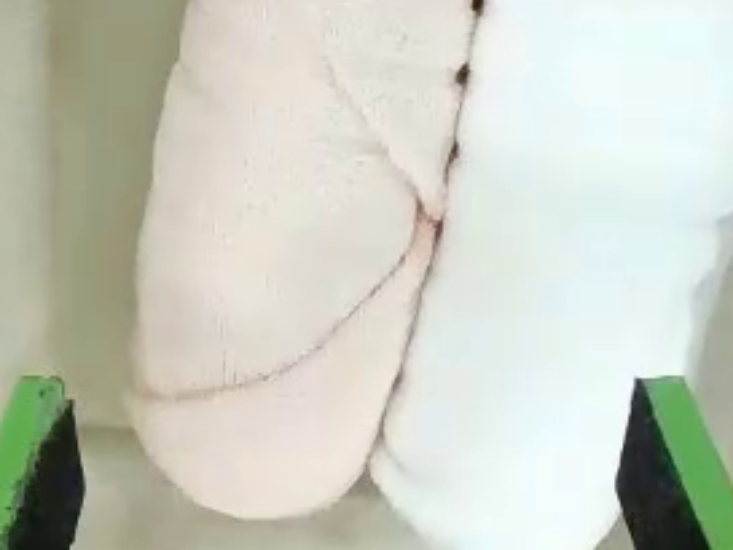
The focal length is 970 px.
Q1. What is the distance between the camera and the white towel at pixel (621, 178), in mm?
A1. 218 mm.

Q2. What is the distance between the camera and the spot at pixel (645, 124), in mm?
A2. 211 mm.

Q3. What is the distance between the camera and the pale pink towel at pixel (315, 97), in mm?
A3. 212 mm.

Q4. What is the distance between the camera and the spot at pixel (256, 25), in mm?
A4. 207 mm.

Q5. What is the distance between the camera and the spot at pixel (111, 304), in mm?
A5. 311 mm.

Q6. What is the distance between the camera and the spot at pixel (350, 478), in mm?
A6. 283 mm.

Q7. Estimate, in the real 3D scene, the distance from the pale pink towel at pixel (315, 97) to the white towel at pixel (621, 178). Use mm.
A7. 73 mm.

